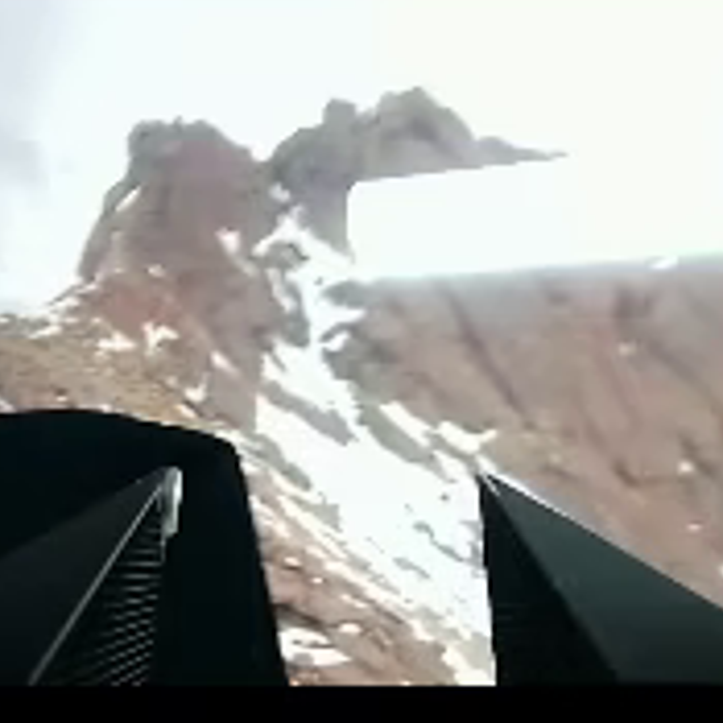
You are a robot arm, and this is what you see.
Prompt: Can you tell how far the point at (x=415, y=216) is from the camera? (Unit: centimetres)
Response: 44.0 cm

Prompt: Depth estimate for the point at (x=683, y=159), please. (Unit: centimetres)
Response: 42.8 cm

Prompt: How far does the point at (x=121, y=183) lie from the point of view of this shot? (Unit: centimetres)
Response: 46.5 cm

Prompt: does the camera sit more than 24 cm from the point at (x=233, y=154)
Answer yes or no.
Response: yes

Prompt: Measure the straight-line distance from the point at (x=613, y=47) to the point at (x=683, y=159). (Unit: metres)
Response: 0.061 m

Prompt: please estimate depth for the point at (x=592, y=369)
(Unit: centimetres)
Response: 41.5 cm

